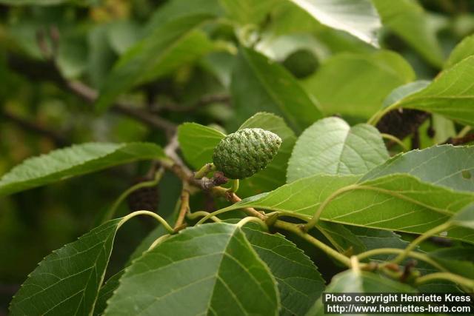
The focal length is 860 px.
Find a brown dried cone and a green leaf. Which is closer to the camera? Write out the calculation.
Brown dried cone: at (402, 122), depth ≈ 31.8 cm
Green leaf: at (155, 55), depth ≈ 37.0 cm
Depths: 31.8 < 37.0
Answer: brown dried cone
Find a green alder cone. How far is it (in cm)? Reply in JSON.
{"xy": [246, 152], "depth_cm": 25.7}
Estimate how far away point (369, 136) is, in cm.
29.0
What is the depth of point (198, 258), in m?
0.242
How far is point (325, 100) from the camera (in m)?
0.404
